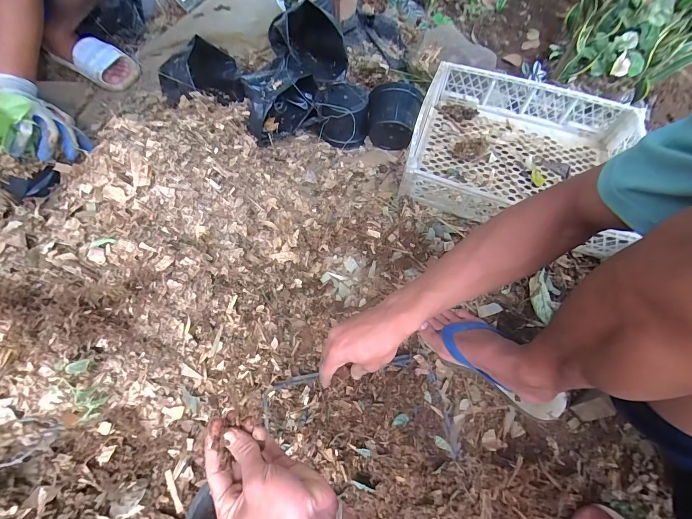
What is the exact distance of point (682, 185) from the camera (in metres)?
0.250

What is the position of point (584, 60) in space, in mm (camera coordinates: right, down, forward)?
(976, -814, 1346)

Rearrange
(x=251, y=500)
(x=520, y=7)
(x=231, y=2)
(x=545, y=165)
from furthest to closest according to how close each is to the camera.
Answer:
(x=520, y=7) → (x=231, y=2) → (x=545, y=165) → (x=251, y=500)

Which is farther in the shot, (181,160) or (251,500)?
(181,160)

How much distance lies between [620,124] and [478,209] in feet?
1.482

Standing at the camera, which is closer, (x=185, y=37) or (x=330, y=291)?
(x=330, y=291)

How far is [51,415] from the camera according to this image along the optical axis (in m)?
0.416

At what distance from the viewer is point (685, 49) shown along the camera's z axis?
4.442ft

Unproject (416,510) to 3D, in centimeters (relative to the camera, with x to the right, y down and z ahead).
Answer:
(9.8, 34.7, 45.5)

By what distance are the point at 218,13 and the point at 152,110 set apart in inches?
14.29

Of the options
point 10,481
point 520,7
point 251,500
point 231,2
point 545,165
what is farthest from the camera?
point 520,7

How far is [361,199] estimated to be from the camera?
0.768 metres

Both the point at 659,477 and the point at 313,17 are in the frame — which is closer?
the point at 659,477

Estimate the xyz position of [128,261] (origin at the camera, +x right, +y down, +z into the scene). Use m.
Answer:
(-0.342, 0.004, 0.518)

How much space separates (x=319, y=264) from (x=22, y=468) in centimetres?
49.9

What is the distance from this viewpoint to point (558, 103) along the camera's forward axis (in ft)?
2.720

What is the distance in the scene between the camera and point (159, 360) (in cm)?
48.0

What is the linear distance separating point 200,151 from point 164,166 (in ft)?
0.260

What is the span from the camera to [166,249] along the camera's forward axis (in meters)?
0.534

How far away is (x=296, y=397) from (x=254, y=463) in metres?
0.198

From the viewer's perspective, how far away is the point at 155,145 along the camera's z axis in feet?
1.964

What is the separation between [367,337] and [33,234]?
0.563m

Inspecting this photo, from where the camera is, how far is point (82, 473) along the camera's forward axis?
0.399 meters
